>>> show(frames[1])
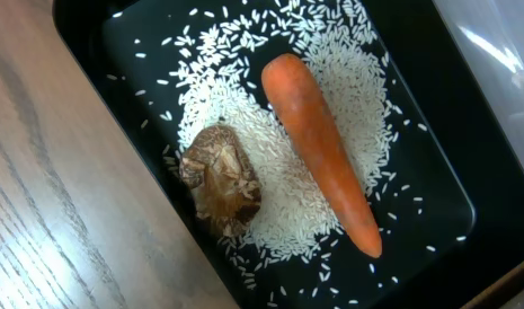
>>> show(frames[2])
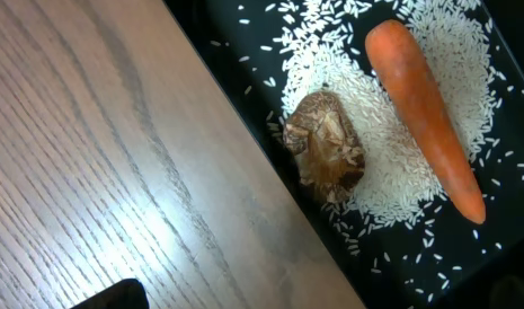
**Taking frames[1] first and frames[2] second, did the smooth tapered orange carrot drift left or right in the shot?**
Right.

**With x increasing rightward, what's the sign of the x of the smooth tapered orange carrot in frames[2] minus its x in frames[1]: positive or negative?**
Positive.

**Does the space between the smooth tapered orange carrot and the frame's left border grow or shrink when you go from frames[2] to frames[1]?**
Shrink.

